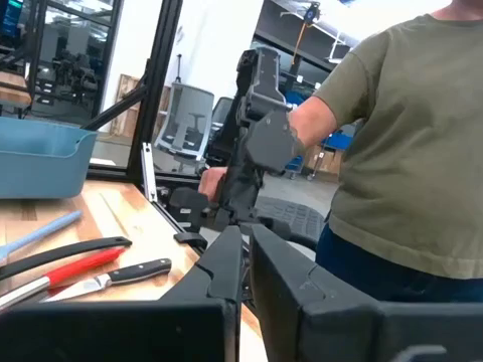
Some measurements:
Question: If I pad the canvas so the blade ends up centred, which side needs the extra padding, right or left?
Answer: Left

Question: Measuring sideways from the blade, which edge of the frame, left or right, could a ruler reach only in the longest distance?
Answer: Right

